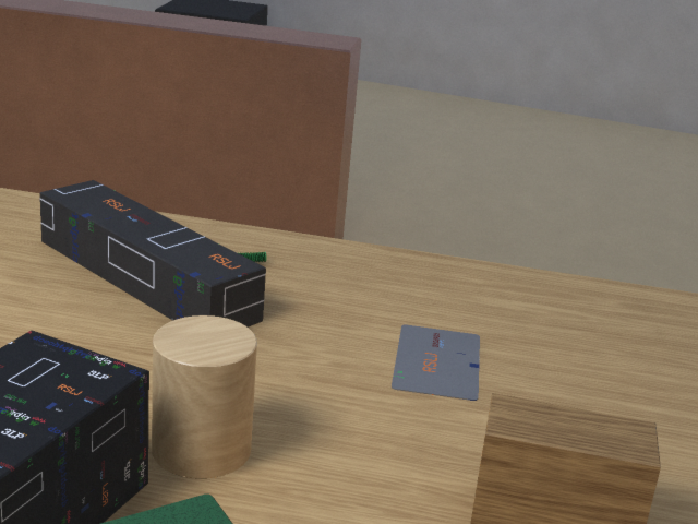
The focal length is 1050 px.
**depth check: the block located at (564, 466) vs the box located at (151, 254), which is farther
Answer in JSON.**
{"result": "box"}

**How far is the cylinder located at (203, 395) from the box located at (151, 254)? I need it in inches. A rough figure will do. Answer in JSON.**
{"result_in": 8}

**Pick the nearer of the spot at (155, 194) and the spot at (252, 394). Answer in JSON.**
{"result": "spot at (252, 394)"}

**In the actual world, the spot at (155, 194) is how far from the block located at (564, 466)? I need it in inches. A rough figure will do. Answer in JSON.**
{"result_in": 76}

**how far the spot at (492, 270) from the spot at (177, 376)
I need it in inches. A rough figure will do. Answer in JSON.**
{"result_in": 14}

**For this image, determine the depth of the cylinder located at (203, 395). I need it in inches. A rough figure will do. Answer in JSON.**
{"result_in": 21}

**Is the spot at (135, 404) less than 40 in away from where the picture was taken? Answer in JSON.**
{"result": true}

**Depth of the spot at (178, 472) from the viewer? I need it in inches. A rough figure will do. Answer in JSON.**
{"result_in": 22}

